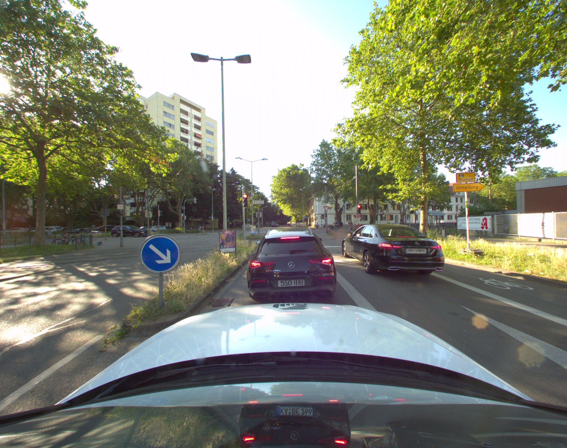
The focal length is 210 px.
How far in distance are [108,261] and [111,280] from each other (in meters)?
4.60

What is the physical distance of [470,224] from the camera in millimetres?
20761

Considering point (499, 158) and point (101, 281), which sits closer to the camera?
point (101, 281)

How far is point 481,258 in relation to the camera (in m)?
7.98

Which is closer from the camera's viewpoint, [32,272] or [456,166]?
[32,272]

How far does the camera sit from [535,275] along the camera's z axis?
5.63 meters

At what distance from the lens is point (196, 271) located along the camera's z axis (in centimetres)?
573

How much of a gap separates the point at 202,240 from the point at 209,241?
3.73 ft

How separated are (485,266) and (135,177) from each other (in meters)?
23.7

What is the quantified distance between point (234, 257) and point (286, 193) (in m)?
54.5

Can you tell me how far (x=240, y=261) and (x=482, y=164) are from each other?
18.5 metres

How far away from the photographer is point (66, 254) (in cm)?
1266

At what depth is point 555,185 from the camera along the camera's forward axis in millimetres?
18510

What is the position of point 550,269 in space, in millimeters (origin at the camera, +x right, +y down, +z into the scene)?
(7022, 1228, 5667)

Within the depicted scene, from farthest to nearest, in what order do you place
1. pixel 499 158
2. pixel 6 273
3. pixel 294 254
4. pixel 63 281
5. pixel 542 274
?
pixel 499 158
pixel 6 273
pixel 63 281
pixel 542 274
pixel 294 254

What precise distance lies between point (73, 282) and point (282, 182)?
59563 mm

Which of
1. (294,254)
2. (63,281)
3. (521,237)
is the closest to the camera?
(294,254)

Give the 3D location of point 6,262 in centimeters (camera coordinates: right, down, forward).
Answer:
(-1309, 183, 987)

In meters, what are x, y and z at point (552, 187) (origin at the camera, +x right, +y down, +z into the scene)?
(23.32, -3.05, 18.71)

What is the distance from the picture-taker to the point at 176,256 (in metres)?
3.72

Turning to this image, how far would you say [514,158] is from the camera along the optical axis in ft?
46.6

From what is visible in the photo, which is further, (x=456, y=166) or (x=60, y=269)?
(x=456, y=166)

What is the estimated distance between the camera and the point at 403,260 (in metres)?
5.32
